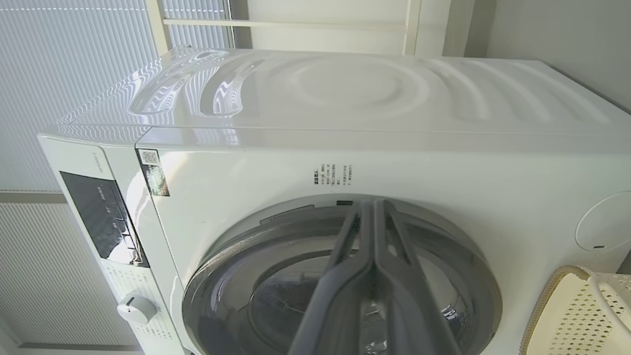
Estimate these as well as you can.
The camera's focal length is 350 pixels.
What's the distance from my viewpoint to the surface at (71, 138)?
approx. 41.4 cm
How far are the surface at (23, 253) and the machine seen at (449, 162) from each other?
approx. 212.9 cm
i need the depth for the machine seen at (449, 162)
approx. 36.5 cm
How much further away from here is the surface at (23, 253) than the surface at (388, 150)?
approx. 143.7 cm
